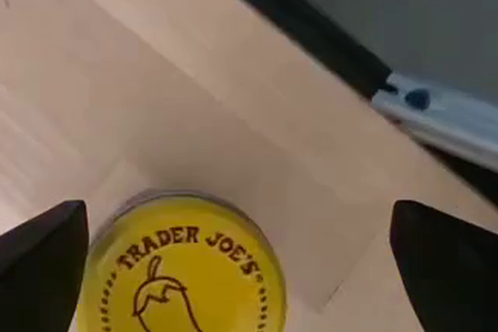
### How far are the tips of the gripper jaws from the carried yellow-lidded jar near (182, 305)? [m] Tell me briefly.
Around 0.020 metres, I'd say.

